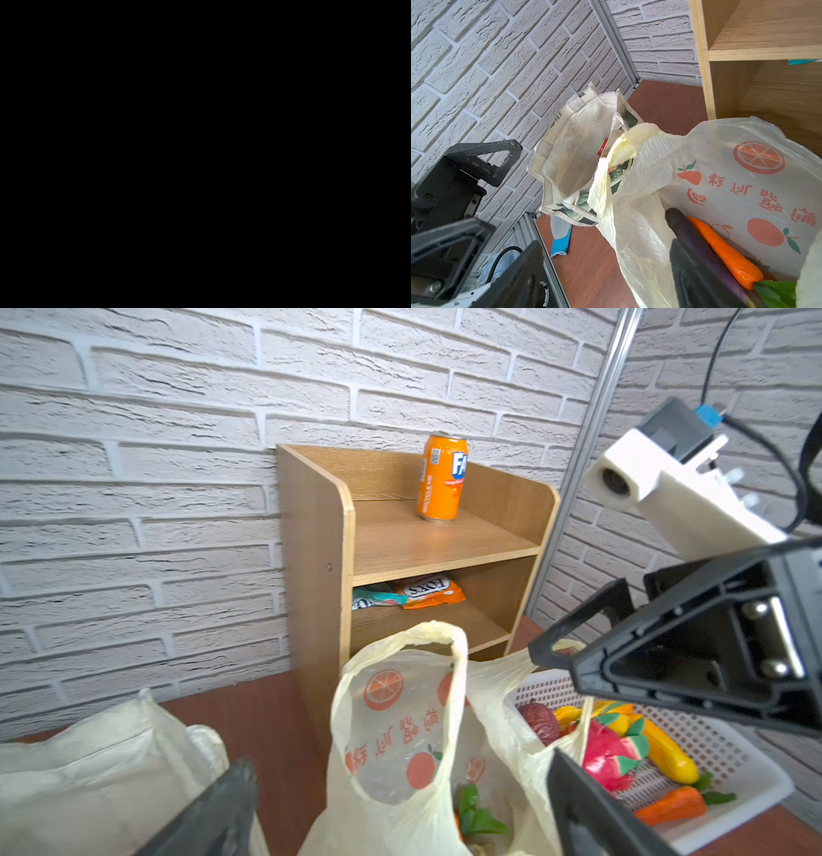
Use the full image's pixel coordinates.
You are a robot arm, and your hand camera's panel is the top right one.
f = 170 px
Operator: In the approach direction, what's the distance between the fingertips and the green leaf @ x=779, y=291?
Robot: 7.7 centimetres.
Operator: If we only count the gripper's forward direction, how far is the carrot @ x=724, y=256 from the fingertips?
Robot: 12.2 centimetres.
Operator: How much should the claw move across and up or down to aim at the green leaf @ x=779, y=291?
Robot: 25.9 centimetres right and 20.2 centimetres down.
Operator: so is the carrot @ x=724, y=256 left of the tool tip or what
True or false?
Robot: False.
